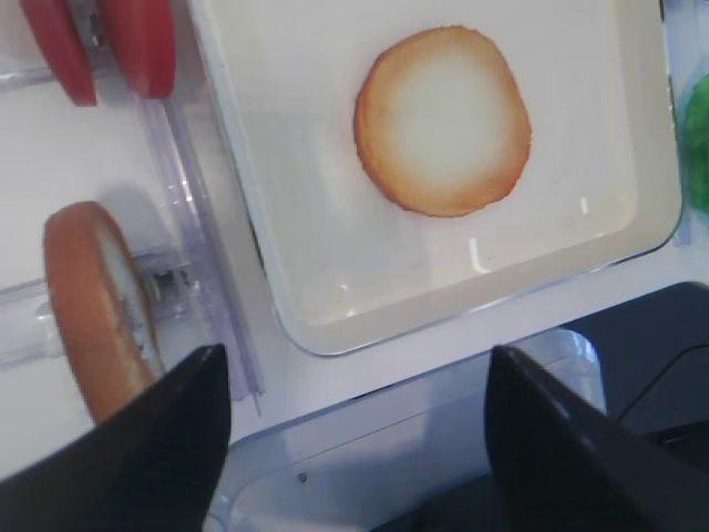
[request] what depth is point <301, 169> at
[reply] 27.3 cm.
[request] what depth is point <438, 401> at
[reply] 55.5 cm.
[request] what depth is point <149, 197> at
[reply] 25.2 cm.
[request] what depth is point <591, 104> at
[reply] 32.4 cm.
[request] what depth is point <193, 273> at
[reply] 26.3 cm.
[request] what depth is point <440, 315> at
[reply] 29.0 cm.
